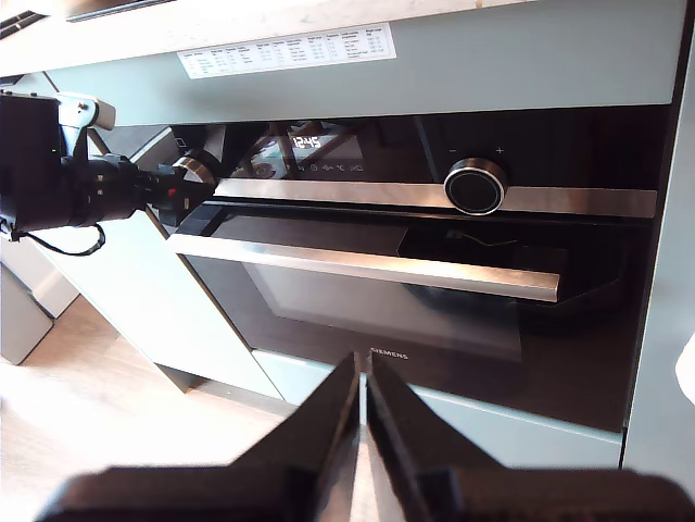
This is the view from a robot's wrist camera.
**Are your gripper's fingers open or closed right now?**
My gripper looks closed, with its two dark fingers nearly touching at the tips.

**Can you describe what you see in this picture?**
A black built-in appliance with a metal handle and round dials is set among pale cabinets above a light wood floor, with another black robotic device at the left reaching towards its controls and my dark gripper fingers at the bottom.

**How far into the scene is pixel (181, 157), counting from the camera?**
About 493 millimetres

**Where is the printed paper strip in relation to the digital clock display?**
The printed paper strip is above the digital clock display, stuck on the pale panel.

